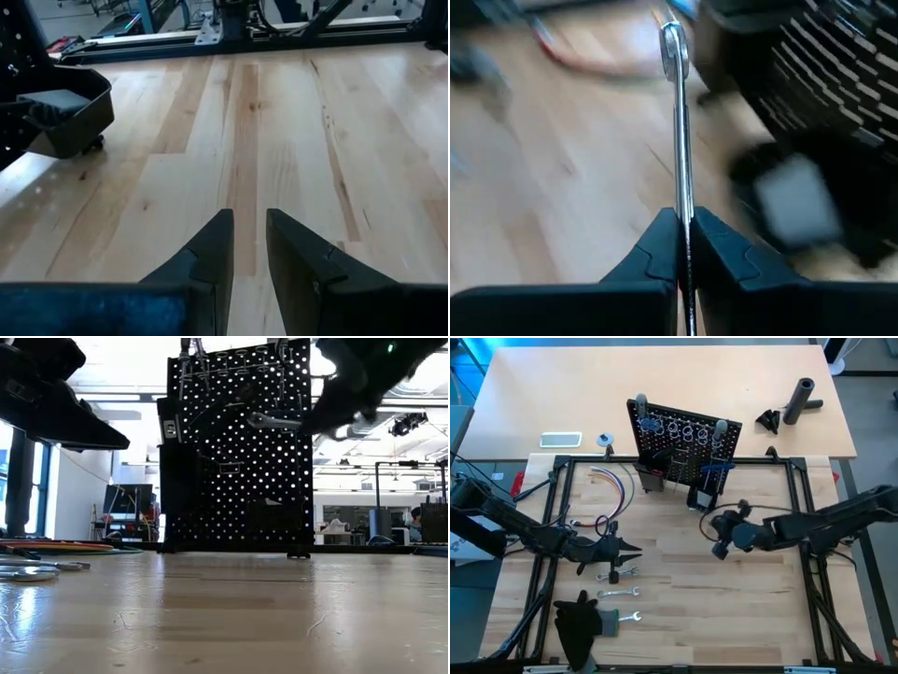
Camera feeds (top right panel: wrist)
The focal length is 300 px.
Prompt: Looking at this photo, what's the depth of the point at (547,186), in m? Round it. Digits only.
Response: 0.31

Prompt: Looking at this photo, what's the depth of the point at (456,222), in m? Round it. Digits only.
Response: 0.27

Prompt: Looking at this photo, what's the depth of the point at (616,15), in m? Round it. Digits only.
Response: 0.55

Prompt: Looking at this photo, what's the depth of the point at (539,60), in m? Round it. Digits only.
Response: 0.44

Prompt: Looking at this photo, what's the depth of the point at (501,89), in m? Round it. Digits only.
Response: 0.39

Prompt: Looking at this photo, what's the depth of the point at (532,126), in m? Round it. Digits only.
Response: 0.36

